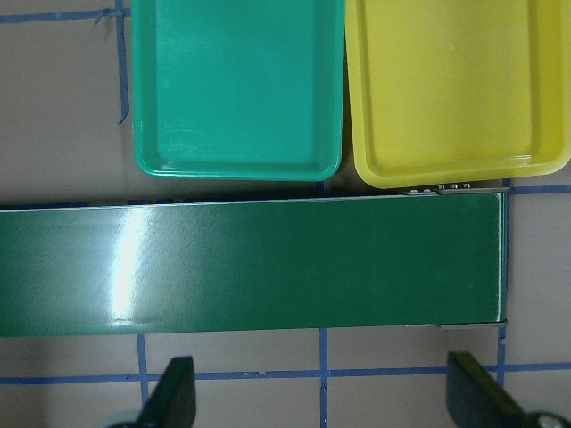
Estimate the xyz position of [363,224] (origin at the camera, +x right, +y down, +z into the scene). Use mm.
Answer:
(85, 11, 466)

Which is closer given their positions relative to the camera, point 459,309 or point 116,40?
point 459,309

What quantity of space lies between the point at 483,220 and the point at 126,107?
44.9 centimetres

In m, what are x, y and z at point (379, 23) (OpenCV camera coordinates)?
(0.112, -0.232, 0.505)

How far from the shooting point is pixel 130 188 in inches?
21.08

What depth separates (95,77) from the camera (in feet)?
1.705

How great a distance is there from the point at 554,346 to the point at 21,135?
751 millimetres

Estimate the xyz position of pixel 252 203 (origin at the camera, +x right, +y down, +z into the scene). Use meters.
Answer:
(-0.039, -0.012, 0.465)

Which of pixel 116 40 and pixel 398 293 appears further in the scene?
pixel 116 40

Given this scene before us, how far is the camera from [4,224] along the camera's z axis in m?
0.473

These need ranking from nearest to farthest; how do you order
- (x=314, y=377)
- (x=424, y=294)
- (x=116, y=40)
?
(x=424, y=294) < (x=116, y=40) < (x=314, y=377)

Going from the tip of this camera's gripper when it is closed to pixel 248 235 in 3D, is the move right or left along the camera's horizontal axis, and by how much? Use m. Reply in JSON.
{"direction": "left", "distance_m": 0.056}

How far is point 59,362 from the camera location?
56.7 centimetres

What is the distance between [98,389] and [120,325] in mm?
155

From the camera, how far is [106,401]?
1.879 feet

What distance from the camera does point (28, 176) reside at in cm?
53.6

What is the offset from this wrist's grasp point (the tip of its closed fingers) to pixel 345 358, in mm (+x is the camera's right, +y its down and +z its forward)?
(67, 136, 397)

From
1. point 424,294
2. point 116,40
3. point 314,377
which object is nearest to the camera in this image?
point 424,294

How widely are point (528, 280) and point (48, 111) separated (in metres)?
0.656

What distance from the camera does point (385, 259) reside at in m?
0.470

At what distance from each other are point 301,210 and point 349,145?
0.392 feet

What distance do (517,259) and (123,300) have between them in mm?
495

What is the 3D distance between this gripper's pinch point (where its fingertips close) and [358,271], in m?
0.320

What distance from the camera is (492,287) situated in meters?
0.474

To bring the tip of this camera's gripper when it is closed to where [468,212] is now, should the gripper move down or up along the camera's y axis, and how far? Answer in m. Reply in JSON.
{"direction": "up", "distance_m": 0.059}

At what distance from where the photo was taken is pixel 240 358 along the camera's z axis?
561mm
